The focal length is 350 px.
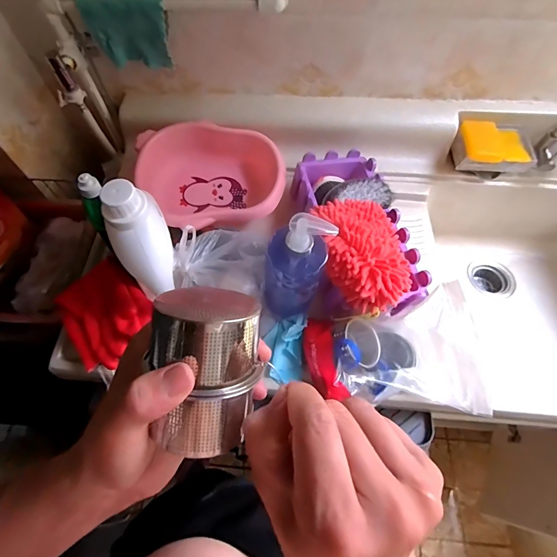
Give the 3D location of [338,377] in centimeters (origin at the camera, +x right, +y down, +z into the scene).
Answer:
(8.5, 14.1, 54.2)

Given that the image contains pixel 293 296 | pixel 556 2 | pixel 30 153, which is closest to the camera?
pixel 293 296

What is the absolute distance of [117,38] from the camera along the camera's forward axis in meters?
0.56

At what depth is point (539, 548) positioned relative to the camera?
4.052 ft

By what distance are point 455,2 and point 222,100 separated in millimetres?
480

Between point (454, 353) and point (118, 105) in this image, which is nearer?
point (454, 353)

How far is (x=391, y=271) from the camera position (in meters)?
0.53

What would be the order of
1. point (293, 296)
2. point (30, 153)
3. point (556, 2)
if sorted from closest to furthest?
1. point (293, 296)
2. point (556, 2)
3. point (30, 153)

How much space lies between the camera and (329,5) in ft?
1.91

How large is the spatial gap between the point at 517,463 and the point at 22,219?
1507mm

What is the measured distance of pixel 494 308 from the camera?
0.97 meters

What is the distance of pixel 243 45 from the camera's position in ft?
2.17

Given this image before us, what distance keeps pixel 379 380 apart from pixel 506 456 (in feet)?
3.21

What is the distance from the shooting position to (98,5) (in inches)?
20.35

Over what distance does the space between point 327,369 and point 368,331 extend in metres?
0.12

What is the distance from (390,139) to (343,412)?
0.72m

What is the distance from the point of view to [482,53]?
0.67 meters

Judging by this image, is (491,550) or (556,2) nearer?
(556,2)

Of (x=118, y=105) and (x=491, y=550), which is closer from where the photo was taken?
(x=118, y=105)

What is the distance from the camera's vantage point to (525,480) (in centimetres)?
113.2

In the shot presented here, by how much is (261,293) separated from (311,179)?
0.895ft

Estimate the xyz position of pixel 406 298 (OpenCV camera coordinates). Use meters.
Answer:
(0.201, 0.028, 0.585)

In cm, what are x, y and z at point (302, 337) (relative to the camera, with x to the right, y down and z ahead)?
(3.7, 9.3, 60.8)
